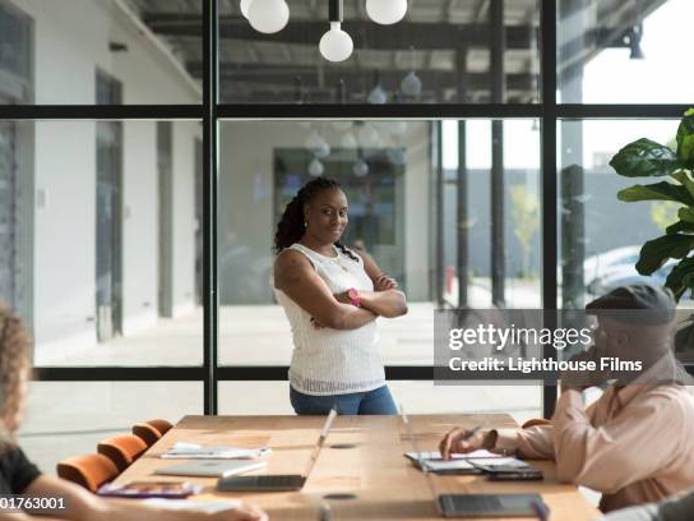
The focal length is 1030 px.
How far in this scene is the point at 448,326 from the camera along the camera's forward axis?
6.08m

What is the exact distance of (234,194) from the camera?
235 inches

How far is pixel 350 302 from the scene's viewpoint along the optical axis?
421 centimetres

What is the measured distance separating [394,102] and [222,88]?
3.17 ft

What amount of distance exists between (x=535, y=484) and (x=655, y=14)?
3.58 m

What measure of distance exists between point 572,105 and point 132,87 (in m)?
2.94

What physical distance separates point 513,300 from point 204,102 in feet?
6.96

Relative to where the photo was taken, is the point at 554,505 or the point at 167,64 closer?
the point at 554,505

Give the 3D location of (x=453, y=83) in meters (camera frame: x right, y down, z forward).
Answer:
(0.61, -1.01, 5.87)

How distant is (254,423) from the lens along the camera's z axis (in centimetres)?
412

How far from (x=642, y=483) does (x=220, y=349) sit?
3230 millimetres

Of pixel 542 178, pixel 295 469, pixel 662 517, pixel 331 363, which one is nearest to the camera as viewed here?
pixel 662 517

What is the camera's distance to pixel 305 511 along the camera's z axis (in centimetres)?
261

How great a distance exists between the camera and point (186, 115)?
18.1ft

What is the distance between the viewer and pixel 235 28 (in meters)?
5.67

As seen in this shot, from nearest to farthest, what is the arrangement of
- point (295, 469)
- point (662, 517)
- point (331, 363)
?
point (662, 517) → point (295, 469) → point (331, 363)

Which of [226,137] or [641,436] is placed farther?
[226,137]

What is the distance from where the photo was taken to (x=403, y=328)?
19.2 ft

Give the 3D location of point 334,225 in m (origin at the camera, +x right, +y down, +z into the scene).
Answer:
(-0.05, -0.15, 4.32)

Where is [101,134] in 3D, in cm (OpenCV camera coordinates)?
(-162, -83, 685)

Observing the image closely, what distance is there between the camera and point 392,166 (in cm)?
636

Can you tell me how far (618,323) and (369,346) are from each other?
152cm

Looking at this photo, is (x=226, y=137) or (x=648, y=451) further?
(x=226, y=137)
